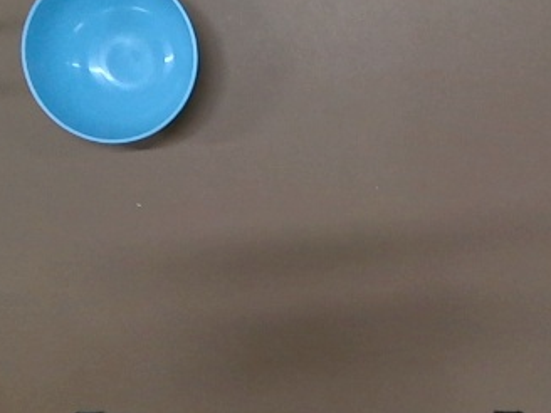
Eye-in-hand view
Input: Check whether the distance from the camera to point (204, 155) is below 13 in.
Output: No.
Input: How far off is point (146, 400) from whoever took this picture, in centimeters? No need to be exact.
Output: It's about 60 cm away.
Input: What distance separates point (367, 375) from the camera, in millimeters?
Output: It's about 579 mm away.
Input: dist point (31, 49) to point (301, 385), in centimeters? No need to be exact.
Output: They're about 36 cm apart.
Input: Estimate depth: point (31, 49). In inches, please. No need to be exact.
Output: Somewhere near 20 in.
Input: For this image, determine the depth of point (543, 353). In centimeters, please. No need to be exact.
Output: Close to 56 cm.
